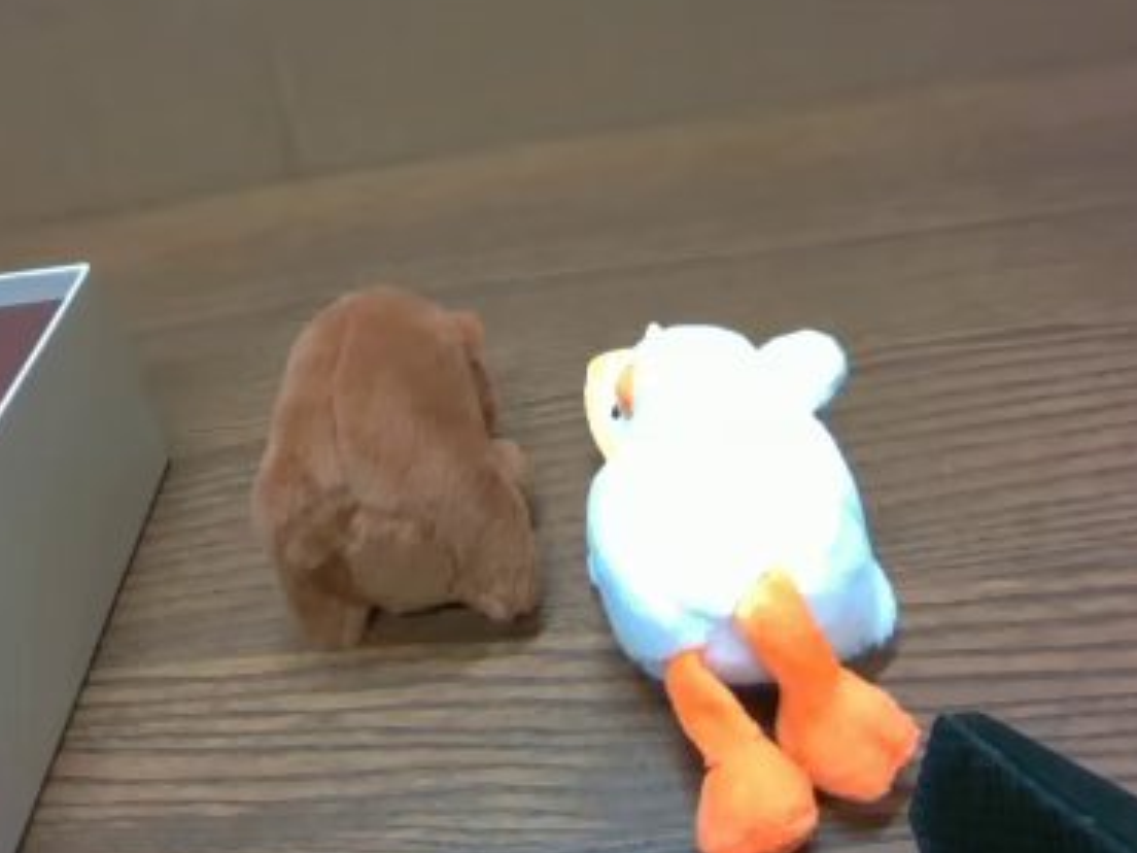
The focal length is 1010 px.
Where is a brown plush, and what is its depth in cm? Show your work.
Location: (390, 514)
Edge pixels: (359, 294), (409, 608)
Apparent span = √((409 - 359)² + (608 - 294)²) = 318 px
Real span ≈ 9.5 cm
Depth = focal length · real span / apparent span = 1010 · 9.5 / 318 = 30.2 cm
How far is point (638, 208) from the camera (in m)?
0.52
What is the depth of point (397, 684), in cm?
30.1
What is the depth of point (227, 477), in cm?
39.5
